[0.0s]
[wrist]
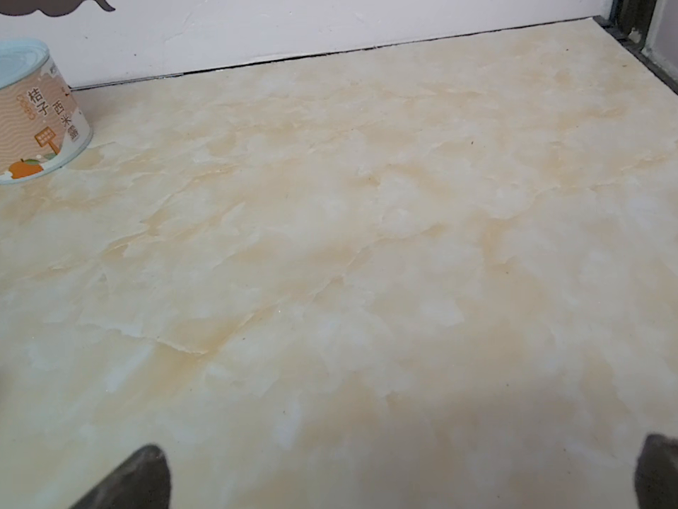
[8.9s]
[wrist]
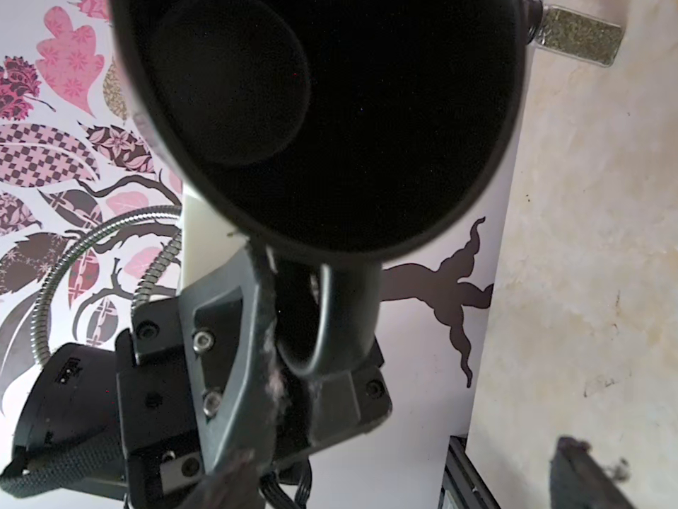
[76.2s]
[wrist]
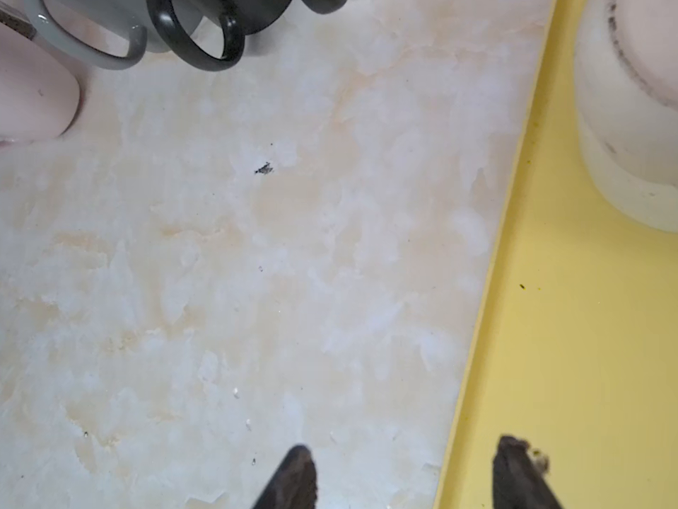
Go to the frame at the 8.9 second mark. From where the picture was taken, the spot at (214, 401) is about 7 in away.
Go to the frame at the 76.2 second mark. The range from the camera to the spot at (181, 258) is 13 in.
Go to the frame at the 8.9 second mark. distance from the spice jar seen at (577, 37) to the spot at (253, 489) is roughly 20 in
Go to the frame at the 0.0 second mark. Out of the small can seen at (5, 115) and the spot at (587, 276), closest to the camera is the spot at (587, 276).
